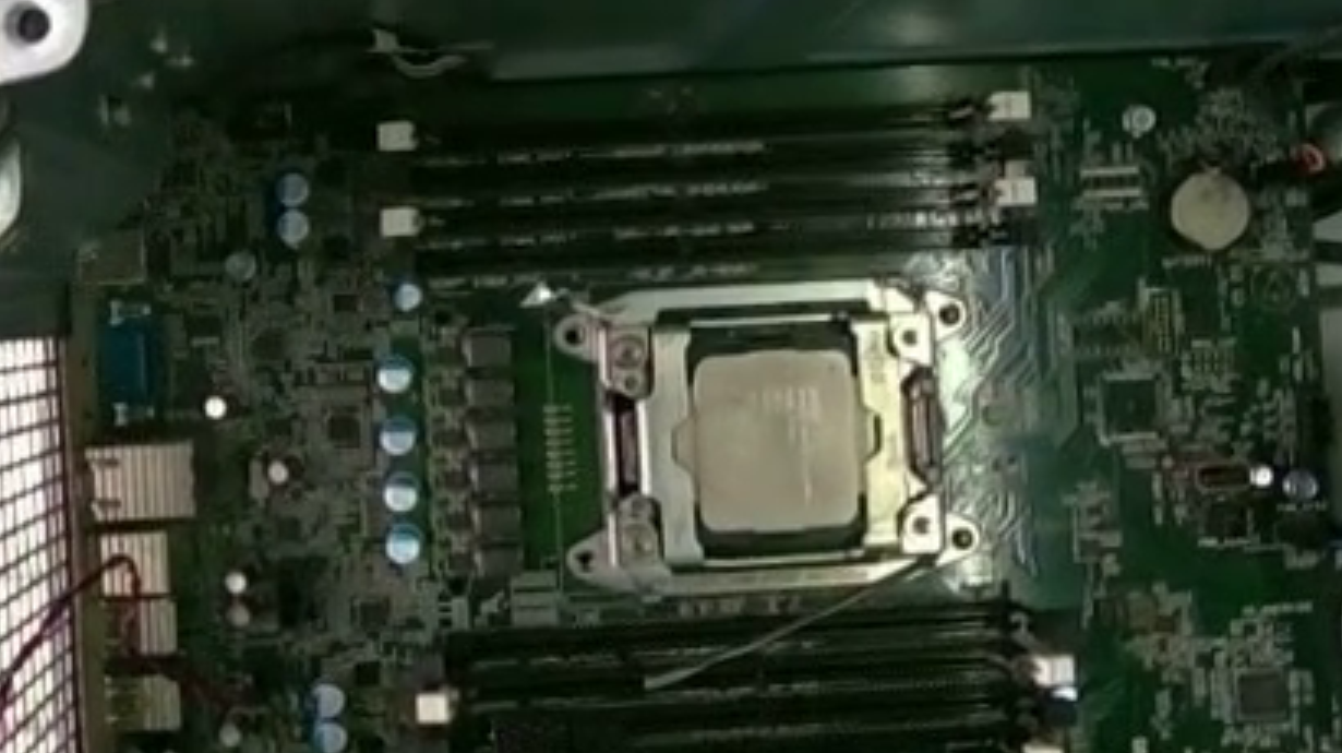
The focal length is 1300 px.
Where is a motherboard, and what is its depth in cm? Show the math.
Location: (836, 443)
Opposite edges: (106, 567), (1314, 539)
Size in pixels = √((1314 - 106)² + (567 - 539)²) = 1208 px
Actual size ≈ 29.5 cm
Depth = focal length · actual size / size in pixels = 1300 · 29.5 / 1208 = 31.7 cm
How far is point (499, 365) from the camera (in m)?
0.316
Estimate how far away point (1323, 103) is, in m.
0.343
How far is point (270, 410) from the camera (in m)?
0.320
